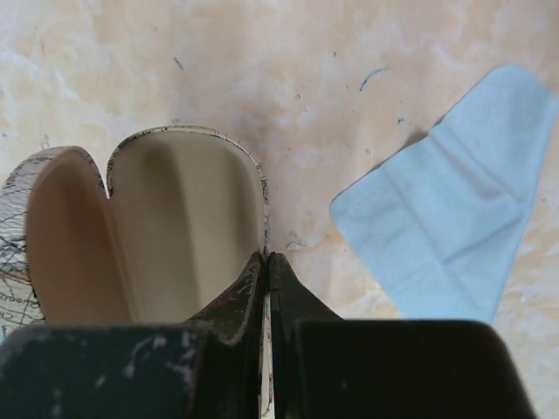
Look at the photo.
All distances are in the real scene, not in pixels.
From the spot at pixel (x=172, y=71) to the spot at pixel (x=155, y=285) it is 114 millimeters.
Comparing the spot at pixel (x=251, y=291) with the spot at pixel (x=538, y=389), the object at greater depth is the spot at pixel (x=538, y=389).
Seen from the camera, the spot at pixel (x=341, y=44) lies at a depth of 177 millimeters.
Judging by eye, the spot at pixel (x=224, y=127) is 188 millimeters from the camera.
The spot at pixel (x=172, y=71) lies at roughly 184 millimeters from the camera.
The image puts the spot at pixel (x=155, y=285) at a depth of 157 millimeters.
